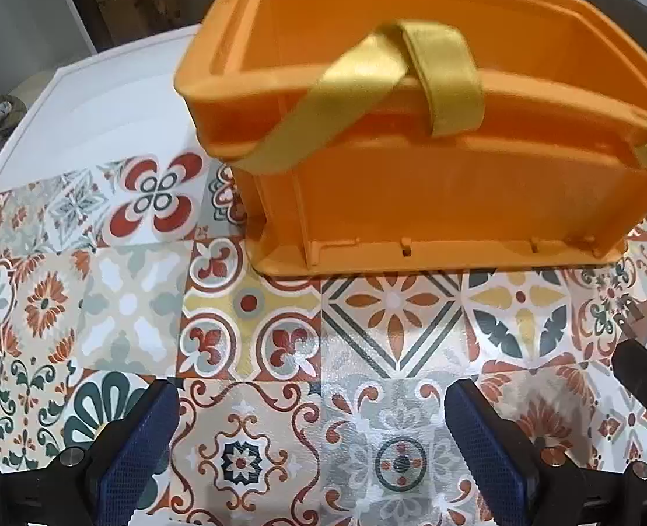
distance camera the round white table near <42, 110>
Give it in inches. 15.1 in
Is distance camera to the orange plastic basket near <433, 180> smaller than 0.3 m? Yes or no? yes
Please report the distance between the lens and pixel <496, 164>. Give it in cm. 14.3 cm
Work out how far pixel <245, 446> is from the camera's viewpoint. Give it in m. 0.184 m
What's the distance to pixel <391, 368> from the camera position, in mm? 203 mm
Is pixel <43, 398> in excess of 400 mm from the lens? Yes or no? no
